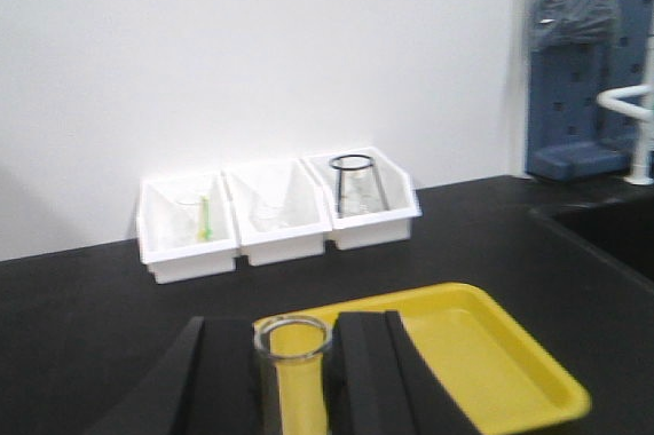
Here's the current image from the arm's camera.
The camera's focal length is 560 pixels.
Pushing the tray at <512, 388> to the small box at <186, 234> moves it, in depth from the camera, farther
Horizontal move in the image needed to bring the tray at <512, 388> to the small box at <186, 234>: left.
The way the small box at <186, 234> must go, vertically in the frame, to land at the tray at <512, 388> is down.
